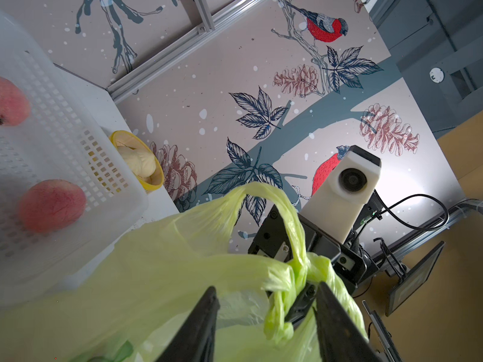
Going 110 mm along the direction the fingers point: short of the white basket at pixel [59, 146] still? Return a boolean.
True
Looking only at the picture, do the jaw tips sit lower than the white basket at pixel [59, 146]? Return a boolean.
True
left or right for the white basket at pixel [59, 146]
left
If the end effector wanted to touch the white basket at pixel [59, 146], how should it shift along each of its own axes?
Left: 347 mm, then down: 24 mm, then forward: 267 mm
